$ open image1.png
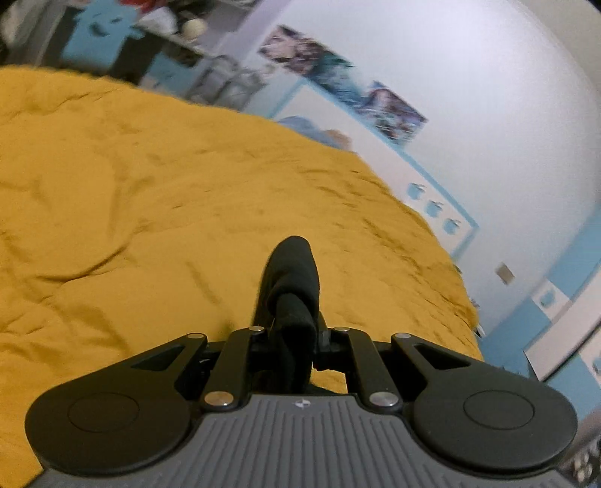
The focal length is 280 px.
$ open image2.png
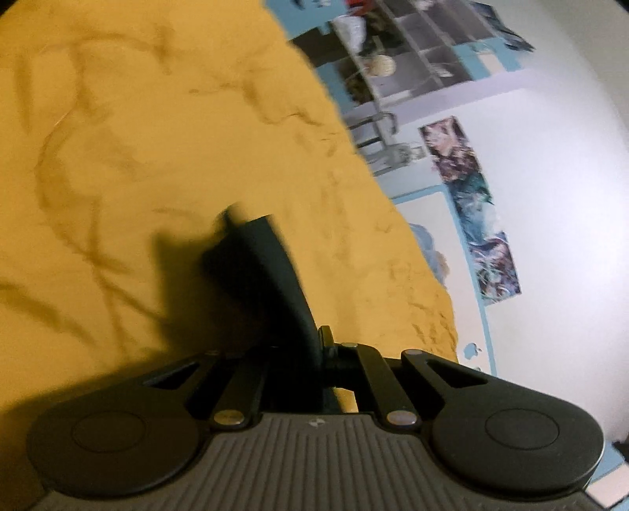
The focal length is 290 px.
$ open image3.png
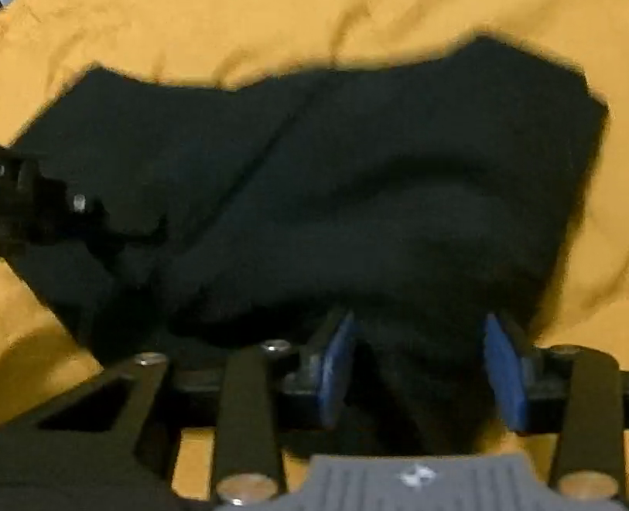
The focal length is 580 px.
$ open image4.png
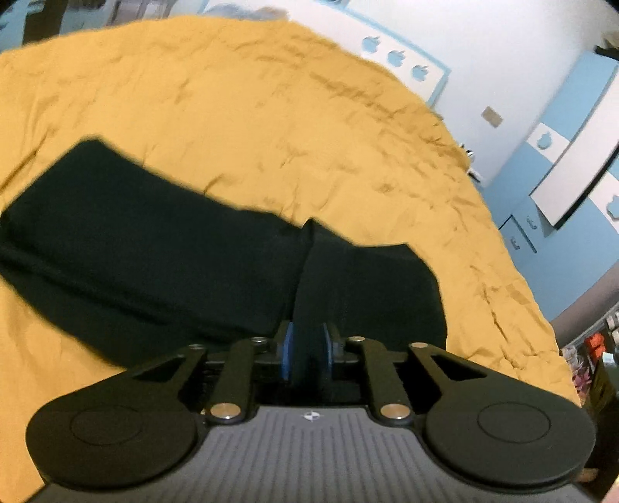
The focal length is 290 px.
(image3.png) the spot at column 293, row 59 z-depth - 38.8 centimeters
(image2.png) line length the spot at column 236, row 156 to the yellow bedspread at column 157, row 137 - 8.8 centimeters
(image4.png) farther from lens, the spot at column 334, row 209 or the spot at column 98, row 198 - The spot at column 334, row 209
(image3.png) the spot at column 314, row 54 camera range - 38.3 centimeters
